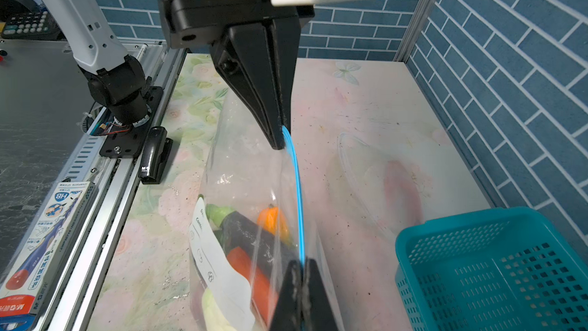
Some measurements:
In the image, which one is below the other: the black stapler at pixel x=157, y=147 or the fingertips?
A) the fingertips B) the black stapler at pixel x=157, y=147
A

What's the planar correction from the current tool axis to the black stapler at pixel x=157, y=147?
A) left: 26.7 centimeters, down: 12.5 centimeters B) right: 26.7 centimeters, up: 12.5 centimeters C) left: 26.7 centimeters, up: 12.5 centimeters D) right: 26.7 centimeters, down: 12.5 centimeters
A

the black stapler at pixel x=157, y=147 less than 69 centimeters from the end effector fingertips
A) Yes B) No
A

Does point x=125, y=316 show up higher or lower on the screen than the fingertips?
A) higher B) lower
B

